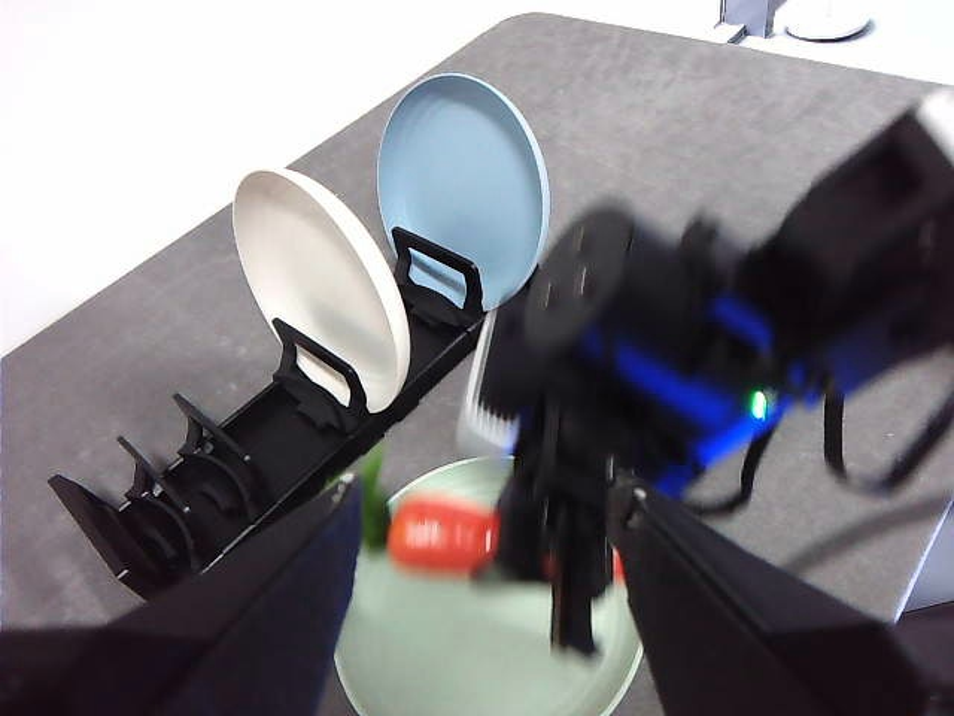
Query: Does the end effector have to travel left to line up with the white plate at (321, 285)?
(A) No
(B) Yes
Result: (B) Yes
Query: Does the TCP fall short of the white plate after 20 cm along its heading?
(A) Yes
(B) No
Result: (A) Yes
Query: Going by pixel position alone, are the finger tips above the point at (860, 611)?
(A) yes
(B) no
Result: (A) yes
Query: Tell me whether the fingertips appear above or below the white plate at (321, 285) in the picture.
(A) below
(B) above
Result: (A) below
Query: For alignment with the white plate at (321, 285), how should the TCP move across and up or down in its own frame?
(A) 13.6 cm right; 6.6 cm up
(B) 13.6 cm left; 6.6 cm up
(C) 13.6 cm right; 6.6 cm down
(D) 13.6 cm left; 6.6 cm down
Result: (D) 13.6 cm left; 6.6 cm down
